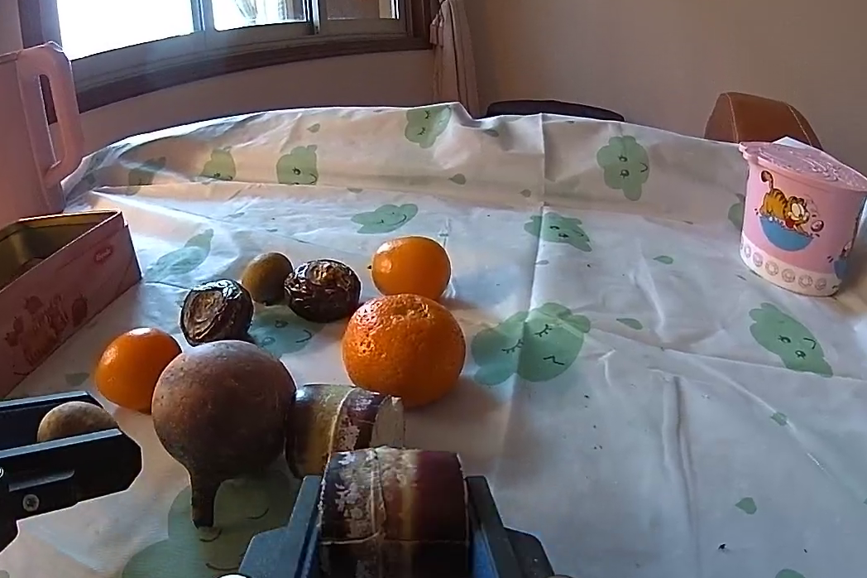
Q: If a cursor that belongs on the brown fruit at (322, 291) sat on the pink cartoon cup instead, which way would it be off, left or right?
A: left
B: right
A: B
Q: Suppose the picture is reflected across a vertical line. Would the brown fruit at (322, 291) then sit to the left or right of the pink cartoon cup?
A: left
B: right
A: B
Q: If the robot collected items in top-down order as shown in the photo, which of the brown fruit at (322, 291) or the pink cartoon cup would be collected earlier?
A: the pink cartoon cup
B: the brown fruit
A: A
